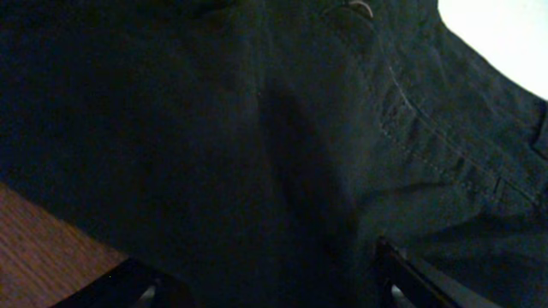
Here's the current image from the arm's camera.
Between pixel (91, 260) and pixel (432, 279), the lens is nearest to pixel (432, 279).
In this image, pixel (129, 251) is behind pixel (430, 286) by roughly 1.3in.
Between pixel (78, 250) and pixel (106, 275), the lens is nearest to pixel (106, 275).
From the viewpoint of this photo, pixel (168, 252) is 4.0in away.
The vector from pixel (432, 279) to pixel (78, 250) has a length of 4.4in.
